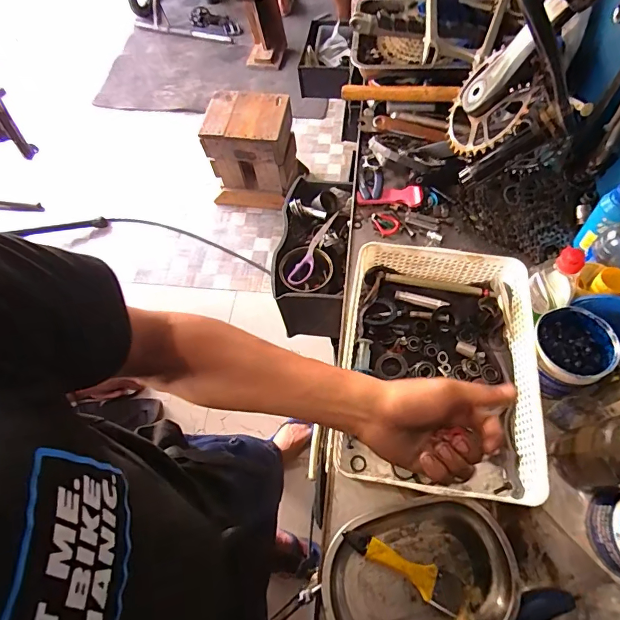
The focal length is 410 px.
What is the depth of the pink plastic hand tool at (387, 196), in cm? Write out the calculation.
Edge pixels: (357, 203), (424, 195)
Physical size parallel to the image plane ≈ 12.4 cm
Size in the image = √((424 − 357)² + (203 − 195)²) = 67 px
Distance from the camera = focal length × physical size ÷ size in the image = 410 × 12.4 ÷ 67 = 75.9 cm
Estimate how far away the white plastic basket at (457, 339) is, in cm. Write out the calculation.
Edge pixels: (436, 247), (436, 494)
Physical size parallel to the image plane ≈ 34.5 cm
Size in the image = 494 − 247 = 247 px
Distance from the camera = focal length × physical size ÷ size in the image = 410 × 34.5 ÷ 247 = 57.3 cm
